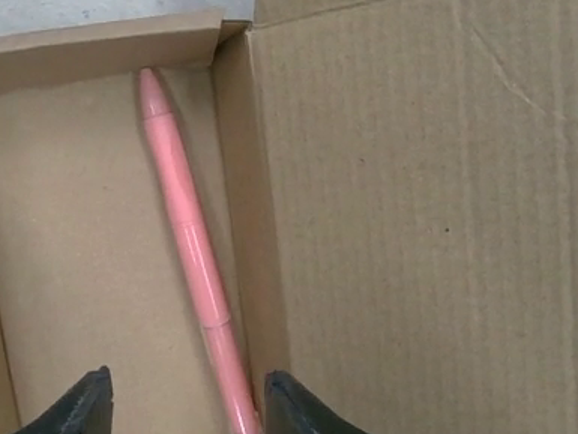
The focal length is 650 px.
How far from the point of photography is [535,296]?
0.15m

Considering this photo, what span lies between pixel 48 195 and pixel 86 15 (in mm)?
64

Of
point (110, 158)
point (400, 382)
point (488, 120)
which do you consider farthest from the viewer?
point (110, 158)

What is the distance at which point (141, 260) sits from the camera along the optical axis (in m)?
0.23

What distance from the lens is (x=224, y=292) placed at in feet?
0.77

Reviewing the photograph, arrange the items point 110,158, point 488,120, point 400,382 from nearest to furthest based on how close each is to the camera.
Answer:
point 488,120 → point 400,382 → point 110,158

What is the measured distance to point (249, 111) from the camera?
191 mm

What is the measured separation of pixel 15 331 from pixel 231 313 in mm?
79

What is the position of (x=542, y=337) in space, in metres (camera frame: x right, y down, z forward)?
(0.056, 0.027, 0.155)

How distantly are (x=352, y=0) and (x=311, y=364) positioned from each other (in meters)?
0.10

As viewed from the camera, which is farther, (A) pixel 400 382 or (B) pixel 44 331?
(B) pixel 44 331

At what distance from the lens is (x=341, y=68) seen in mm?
169

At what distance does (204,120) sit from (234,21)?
54 mm

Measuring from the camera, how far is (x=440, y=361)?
6.59 inches

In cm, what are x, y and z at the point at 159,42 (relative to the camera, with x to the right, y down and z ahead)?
(-3.7, -5.0, 18.5)

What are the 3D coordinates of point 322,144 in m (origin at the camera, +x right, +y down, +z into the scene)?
(0.008, -0.019, 0.175)

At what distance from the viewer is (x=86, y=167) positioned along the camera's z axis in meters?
0.22

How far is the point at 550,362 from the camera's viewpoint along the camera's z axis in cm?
15.4

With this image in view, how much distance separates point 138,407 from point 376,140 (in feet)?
0.45

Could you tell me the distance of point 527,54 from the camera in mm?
148

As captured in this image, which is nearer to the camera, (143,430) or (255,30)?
(255,30)

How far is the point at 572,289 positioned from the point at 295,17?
9.3 cm

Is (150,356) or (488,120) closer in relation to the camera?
(488,120)
